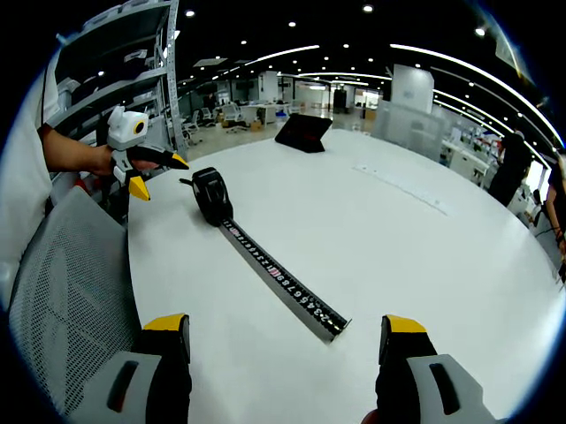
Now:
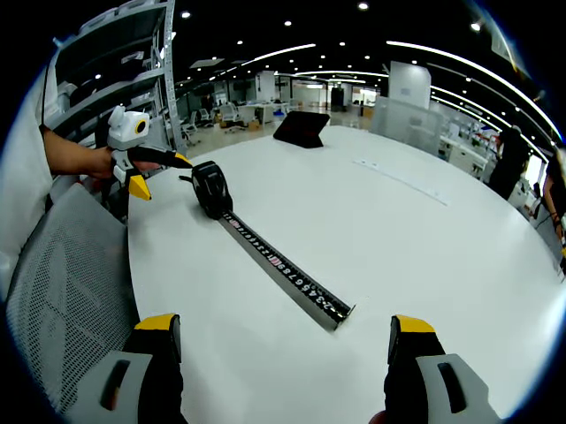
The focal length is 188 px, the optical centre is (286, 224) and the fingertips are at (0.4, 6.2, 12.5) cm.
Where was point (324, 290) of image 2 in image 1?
[321, 302]
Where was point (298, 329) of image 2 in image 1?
[296, 339]
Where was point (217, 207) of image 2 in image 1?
[218, 214]
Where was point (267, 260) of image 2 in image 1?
[266, 270]
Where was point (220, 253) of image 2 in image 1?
[219, 260]
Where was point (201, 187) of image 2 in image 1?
[201, 194]
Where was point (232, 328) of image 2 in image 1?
[232, 335]
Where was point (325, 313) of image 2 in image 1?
[323, 325]
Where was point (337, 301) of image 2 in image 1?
[334, 313]
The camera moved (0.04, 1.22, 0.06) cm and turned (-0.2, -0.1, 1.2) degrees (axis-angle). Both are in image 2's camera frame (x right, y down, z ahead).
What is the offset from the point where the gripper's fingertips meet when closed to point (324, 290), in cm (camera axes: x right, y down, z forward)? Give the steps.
Same point in image 1: (321, 302)
Lens distortion: too large to triangulate
Depth ≈ 17.6 cm
Right of the camera ≈ 3.8 cm
Down from the camera ≈ 6.6 cm
From the fingertips = (right, down, depth) - fingertips = (3.8, 6.6, 17.6) - (0.4, 6.2, 12.5) = (3.4, 0.4, 5.1) cm
Between the fingers? no
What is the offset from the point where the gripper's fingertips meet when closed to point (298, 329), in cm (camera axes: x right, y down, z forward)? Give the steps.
Same point in image 1: (296, 339)
Lens distortion: too large to triangulate
Depth ≈ 15.8 cm
Right of the camera ≈ 1.2 cm
Down from the camera ≈ 10.0 cm
From the fingertips = (right, down, depth) - fingertips = (1.2, 10.0, 15.8) - (0.4, 6.2, 12.5) = (0.8, 3.8, 3.3) cm
Between the fingers? no
